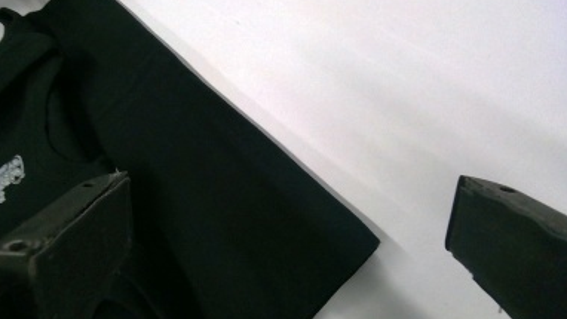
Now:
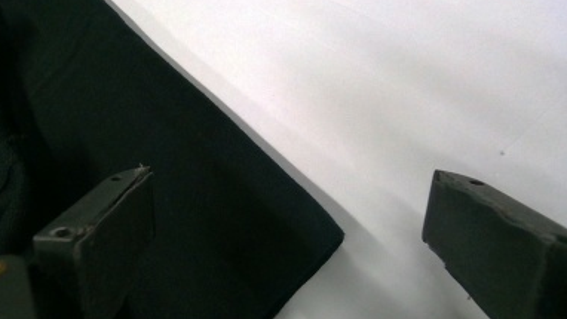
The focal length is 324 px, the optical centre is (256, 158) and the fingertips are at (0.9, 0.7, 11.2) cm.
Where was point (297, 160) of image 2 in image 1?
[335, 184]
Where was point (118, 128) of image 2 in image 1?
[179, 152]
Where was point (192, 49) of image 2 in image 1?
[241, 89]
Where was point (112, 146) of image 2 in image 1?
[174, 167]
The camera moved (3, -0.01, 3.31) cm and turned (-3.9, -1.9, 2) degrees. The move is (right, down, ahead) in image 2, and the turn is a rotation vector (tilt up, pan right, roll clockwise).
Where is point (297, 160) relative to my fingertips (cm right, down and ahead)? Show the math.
In image 1: (335, 184)
Lens distortion: small
Without the rotation = (335, 184) rotated by (3.9, 1.9, -2) degrees = (347, 159)
Parallax in x = 347 − 297 = 50 px
Pixels from centre = 347 − 256 = 91 px
Depth = (focal length × move right − pixels from centre × move ahead) ÷ parallax = (324 × 3 − 91 × 3.31) ÷ 50 = (972 − 301.21) ÷ 50 = 670.79 ÷ 50 = 13.4 cm
Right of the camera = (x − centre x) × depth ÷ focal length = (297 − 256) × 13.4 ÷ 324 = 1.7 cm
Down from the camera = (y − centre y) × depth ÷ focal length = (160 − 158) × 13.4 ÷ 324 = 0.1 cm
From the fingertips = (right, down, depth) − fingertips = (1.7, 0.1, 13.4) − (0.9, 0.7, 11.2) = (0.8, -0.6, 2.2) cm
If I closed now, would that point be between the fingertips? no
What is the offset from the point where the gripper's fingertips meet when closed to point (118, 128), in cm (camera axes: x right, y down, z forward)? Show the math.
In image 1: (179, 152)
Lens distortion: small
Without the rotation = (179, 152) rotated by (3.9, 1.9, -2) degrees = (189, 133)
Parallax in x = 189 − 118 = 71 px
Pixels from centre = 189 − 256 = -67 px
Depth = (focal length × move right − pixels from centre × move ahead) ÷ parallax = (324 × 3 − (-67) × 3.31) ÷ 71 = (972 − (-221.77)) ÷ 71 = 1193.77 ÷ 71 = 16.8 cm
Right of the camera = (x − centre x) × depth ÷ focal length = (118 − 256) × 16.8 ÷ 324 = -7.2 cm
Down from the camera = (y − centre y) × depth ÷ focal length = (128 − 158) × 16.8 ÷ 324 = -1.6 cm
From the fingertips = (right, down, depth) − fingertips = (-7.2, -1.6, 16.8) − (0.9, 0.7, 11.2) = (-8.1, -2.3, 5.6) cm
If I closed now, would that point be between the fingertips? no
